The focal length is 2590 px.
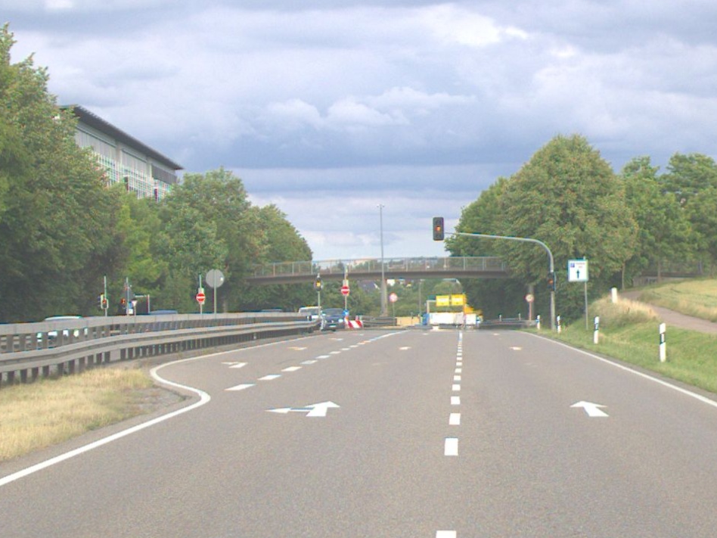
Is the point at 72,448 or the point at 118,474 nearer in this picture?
the point at 118,474

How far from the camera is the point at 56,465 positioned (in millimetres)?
22488

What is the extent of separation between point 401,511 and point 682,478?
376 centimetres

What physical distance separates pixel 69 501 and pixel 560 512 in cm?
364

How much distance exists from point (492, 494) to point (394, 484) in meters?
1.18

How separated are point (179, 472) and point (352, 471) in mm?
1461

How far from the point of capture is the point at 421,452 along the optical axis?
81.4ft

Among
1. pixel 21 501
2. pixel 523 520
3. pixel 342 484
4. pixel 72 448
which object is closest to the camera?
pixel 523 520

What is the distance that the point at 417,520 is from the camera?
1738 cm

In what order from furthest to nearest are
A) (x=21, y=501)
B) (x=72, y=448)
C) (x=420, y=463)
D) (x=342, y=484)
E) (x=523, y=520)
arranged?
(x=72, y=448), (x=420, y=463), (x=342, y=484), (x=21, y=501), (x=523, y=520)

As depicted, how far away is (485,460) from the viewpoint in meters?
23.5

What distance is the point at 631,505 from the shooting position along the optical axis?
1863 centimetres

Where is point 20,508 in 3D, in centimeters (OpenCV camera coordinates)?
(-236, 166, 1807)

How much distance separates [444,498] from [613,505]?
1.31 meters

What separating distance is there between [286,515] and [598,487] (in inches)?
133

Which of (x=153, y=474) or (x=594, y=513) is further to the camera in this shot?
(x=153, y=474)

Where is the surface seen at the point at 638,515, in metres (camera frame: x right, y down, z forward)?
(1.93, 1.68, 17.77)

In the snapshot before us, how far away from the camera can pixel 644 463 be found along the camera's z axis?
23.0 meters

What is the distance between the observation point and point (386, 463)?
22877 mm

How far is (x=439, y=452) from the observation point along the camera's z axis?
24.9 meters

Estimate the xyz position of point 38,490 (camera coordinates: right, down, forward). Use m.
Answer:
(-2.44, 1.67, 19.70)

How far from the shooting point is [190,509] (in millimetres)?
18178

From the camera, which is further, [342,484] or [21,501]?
[342,484]
